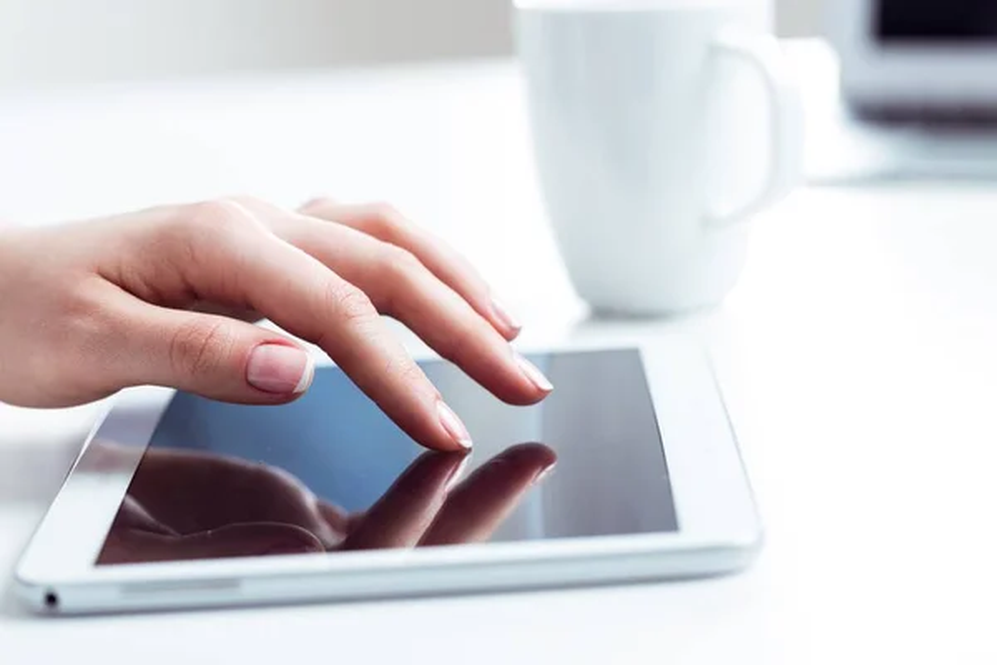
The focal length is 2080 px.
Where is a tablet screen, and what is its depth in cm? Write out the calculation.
Position in the image: (397, 479)
Edges: (128, 494), (662, 449)
Size in the image = √((662 - 128)² + (494 - 449)²) = 536 px
Real size ≈ 15.5 cm
Depth = focal length × real size / size in the image = 2080 × 15.5 / 536 = 60.1 cm
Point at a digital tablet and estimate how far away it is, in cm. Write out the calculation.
Position in the image: (396, 492)
Edges: (37, 532), (740, 463)
Size in the image = √((740 - 37)² + (532 - 463)²) = 706 px
Real size ≈ 19.8 cm
Depth = focal length × real size / size in the image = 2080 × 19.8 / 706 = 58.3 cm
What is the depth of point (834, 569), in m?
0.555
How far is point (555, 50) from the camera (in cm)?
72.8
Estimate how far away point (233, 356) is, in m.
0.612
